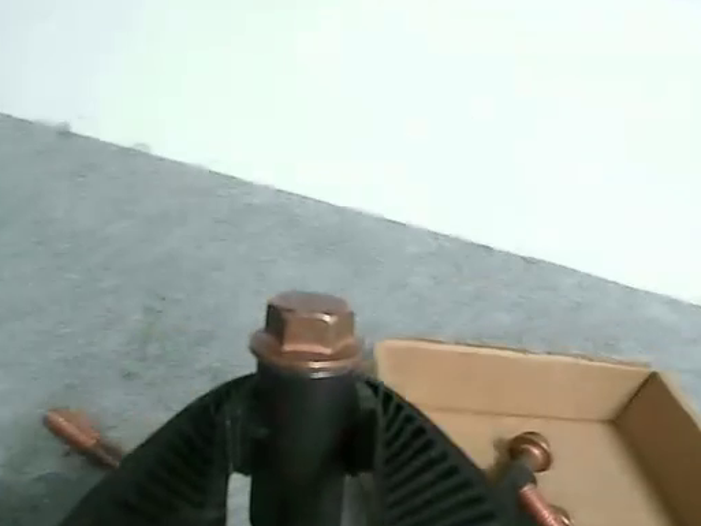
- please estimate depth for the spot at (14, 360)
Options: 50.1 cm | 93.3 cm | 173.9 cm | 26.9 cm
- 26.9 cm
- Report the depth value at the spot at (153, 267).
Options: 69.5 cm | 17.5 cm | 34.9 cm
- 34.9 cm
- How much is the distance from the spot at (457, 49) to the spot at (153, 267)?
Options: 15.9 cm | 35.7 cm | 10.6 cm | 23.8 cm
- 23.8 cm
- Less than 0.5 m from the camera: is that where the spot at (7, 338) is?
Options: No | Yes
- Yes
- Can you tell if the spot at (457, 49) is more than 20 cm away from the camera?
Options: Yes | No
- Yes
